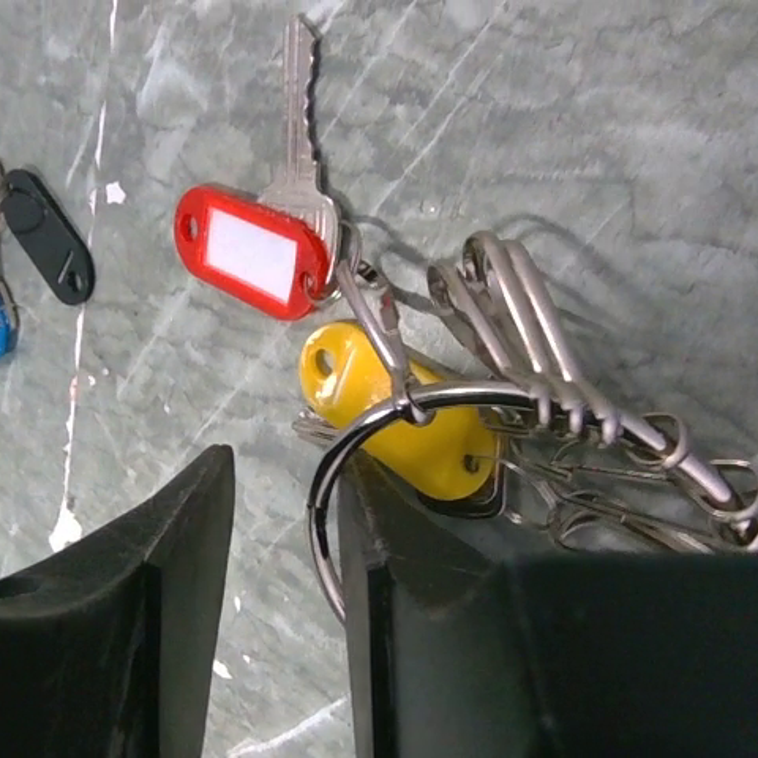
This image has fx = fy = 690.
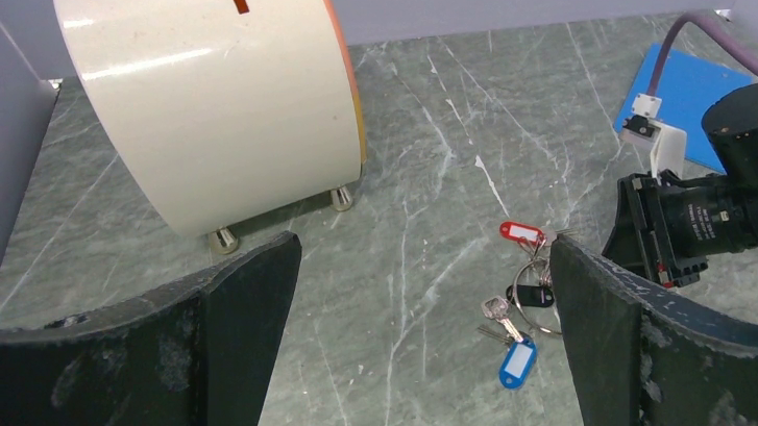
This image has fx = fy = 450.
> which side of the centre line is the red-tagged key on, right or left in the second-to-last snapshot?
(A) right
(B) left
B
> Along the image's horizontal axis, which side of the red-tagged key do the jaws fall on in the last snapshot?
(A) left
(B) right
A
